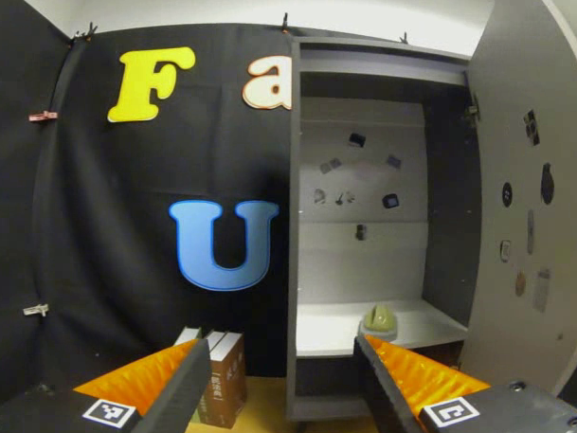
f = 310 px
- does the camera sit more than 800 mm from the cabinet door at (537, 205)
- Nope
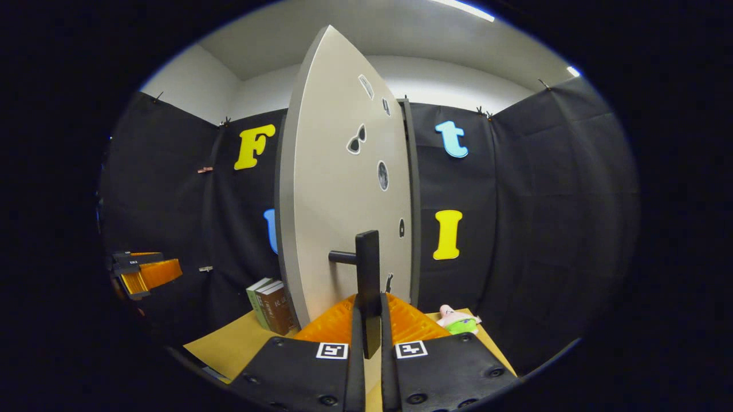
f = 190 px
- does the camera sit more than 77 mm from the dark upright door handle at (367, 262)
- Yep
